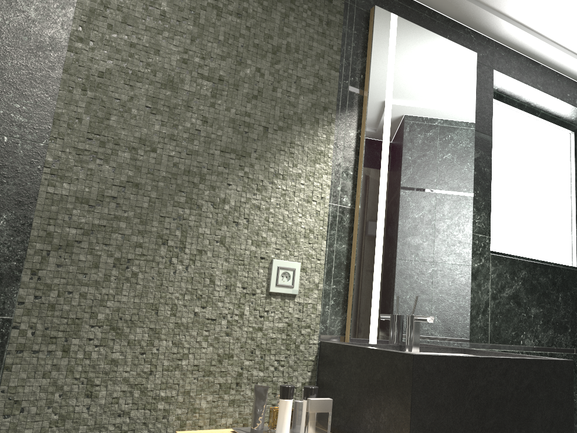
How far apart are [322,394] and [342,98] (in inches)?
50.2

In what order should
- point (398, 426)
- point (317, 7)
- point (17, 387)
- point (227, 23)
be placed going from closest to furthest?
1. point (398, 426)
2. point (17, 387)
3. point (227, 23)
4. point (317, 7)

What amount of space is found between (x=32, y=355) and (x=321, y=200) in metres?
1.15

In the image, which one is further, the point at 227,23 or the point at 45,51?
the point at 227,23

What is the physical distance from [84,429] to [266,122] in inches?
49.2

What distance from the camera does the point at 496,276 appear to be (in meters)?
2.57

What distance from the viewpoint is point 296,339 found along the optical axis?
205 centimetres

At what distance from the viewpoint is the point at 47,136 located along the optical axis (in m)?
1.80

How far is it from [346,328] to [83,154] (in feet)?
3.90

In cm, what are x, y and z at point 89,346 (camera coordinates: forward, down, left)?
(176, 42, 63)

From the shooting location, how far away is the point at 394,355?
64.2 inches

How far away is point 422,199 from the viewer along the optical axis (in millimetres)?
2367

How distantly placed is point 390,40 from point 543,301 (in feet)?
5.43

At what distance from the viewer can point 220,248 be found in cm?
198

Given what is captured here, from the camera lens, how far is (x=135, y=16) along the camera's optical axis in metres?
1.97

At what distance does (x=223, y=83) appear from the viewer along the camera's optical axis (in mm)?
2077

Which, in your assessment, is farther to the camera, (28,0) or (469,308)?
(469,308)

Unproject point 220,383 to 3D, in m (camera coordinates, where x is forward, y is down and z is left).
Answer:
(1.91, 0.60, 0.24)

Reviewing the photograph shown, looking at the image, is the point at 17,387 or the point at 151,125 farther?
the point at 151,125

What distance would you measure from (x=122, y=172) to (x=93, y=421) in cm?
81

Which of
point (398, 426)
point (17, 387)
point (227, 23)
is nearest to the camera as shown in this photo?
point (398, 426)

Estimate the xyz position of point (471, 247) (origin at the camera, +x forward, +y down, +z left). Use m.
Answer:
(2.46, 0.16, -0.92)

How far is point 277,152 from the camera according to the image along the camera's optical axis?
2.13 m
